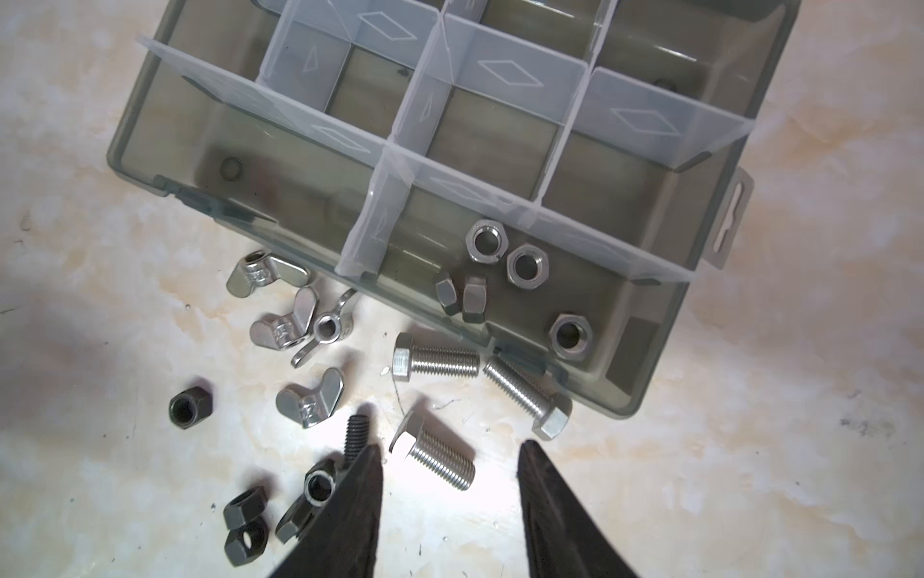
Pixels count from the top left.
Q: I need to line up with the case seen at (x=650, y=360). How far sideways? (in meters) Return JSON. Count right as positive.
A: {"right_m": 0.091}
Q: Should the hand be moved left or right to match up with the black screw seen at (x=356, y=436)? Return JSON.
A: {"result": "left"}
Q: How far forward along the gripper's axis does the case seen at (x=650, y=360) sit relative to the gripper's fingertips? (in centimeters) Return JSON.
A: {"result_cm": 5.7}
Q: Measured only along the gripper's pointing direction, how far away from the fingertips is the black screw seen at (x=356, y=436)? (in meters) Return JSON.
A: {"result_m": 0.072}
